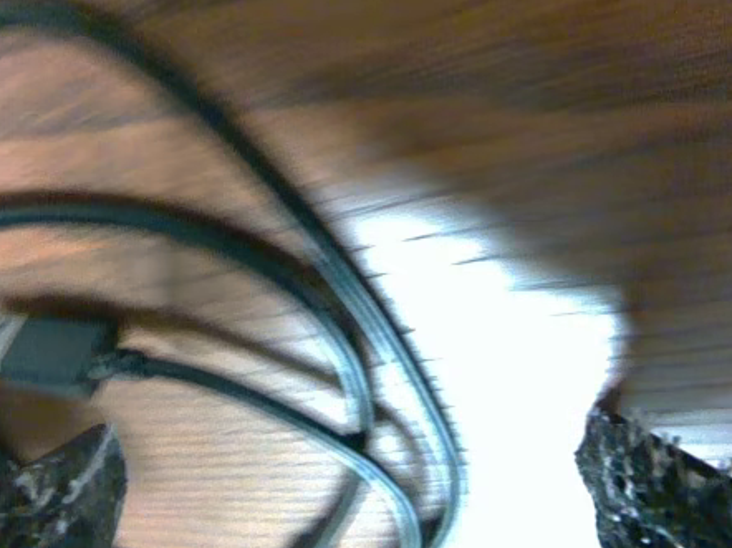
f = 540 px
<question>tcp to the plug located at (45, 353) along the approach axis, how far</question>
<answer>Around 19 mm.</answer>
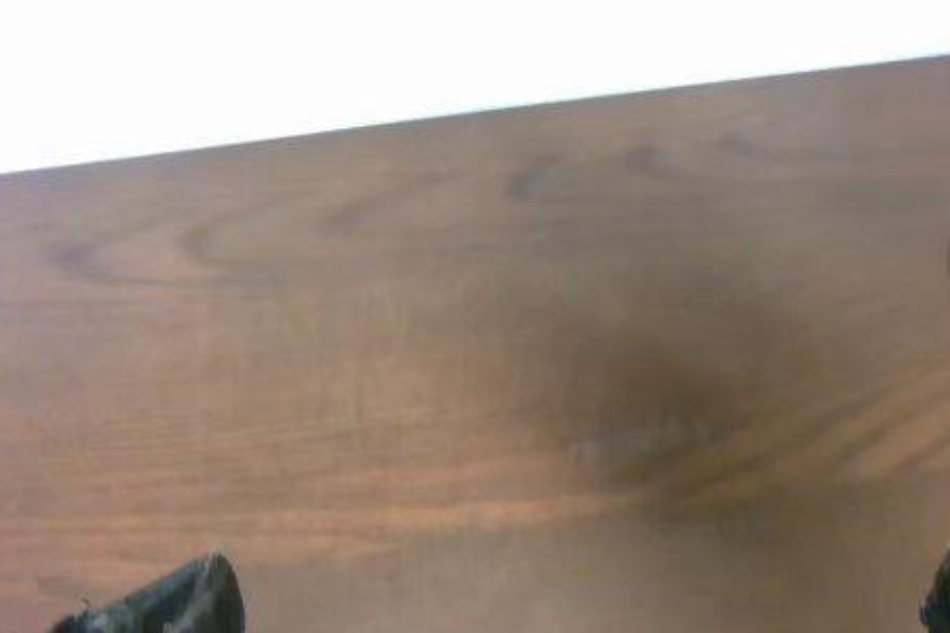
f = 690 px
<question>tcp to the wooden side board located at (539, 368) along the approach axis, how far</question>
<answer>Around 327 mm.</answer>
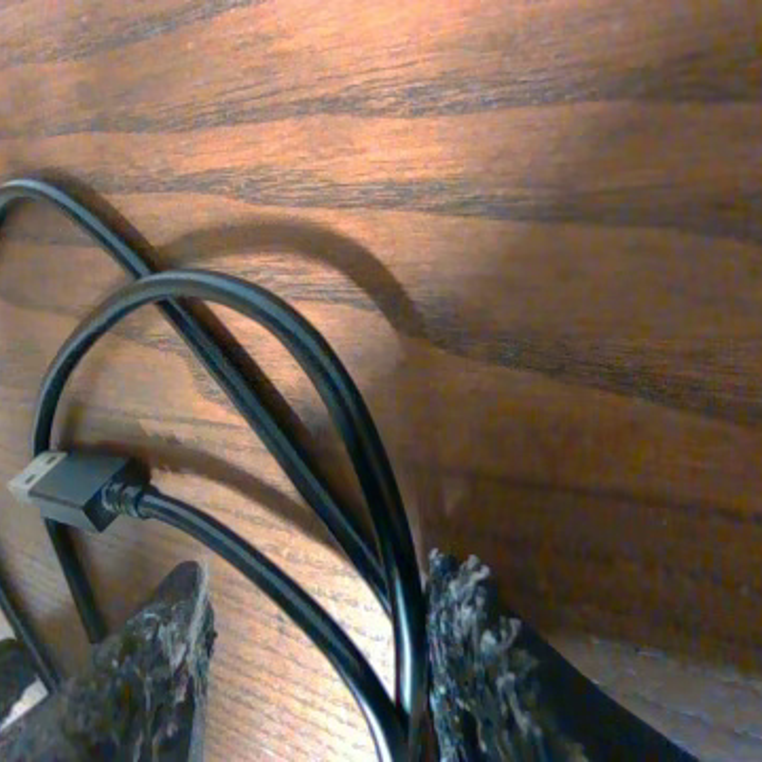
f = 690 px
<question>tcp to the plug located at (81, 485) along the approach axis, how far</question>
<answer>Around 40 mm.</answer>
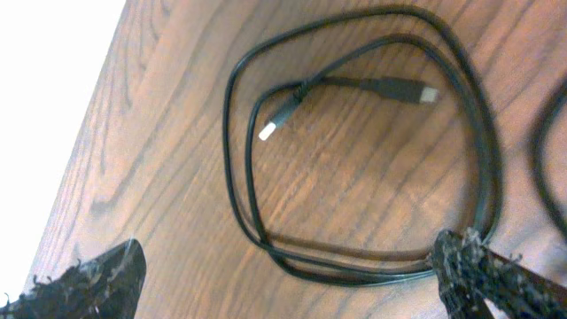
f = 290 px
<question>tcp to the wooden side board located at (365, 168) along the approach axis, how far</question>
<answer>Around 65 mm.</answer>
